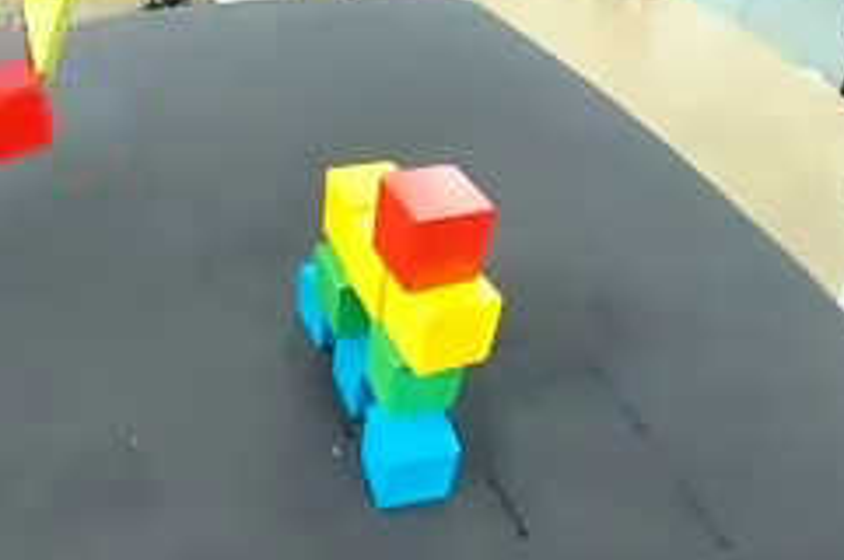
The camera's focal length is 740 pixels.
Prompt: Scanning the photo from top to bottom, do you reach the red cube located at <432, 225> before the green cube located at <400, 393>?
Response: yes

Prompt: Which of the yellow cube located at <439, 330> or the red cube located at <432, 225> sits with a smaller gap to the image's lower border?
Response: the yellow cube

